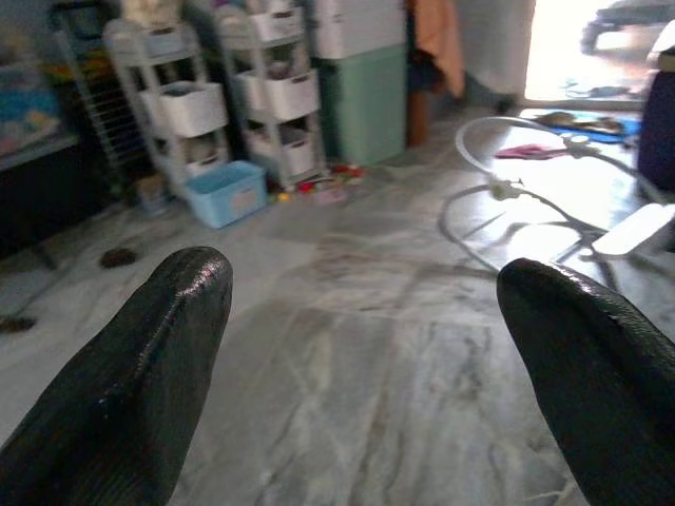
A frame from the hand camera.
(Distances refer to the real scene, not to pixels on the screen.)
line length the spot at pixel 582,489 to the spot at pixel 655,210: 136 centimeters.
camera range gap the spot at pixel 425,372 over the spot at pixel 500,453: 18 centimeters.
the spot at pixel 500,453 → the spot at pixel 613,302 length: 89 centimeters.
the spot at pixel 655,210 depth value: 116 centimeters.
